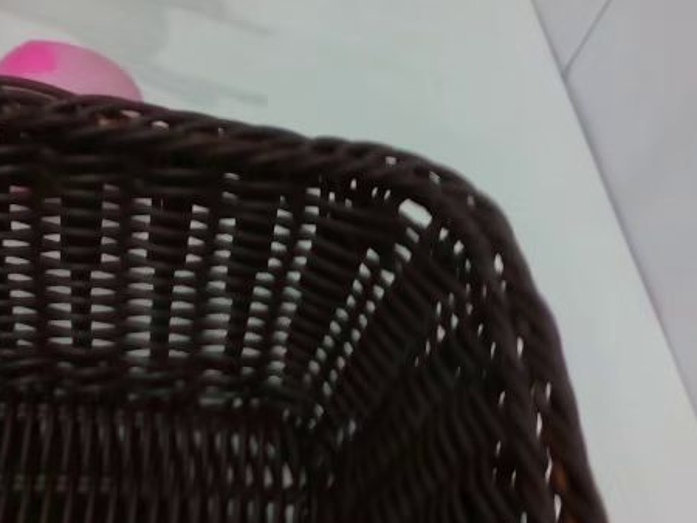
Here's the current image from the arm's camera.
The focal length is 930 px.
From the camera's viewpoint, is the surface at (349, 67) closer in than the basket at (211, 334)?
No
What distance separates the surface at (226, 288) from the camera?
Judging by eye, the surface at (226, 288) is 32 cm from the camera.
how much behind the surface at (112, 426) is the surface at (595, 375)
From the camera, the surface at (595, 375) is more distant than the surface at (112, 426) by 13 cm.
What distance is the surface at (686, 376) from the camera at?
In camera coordinates, the surface at (686, 376) has a depth of 47 cm.
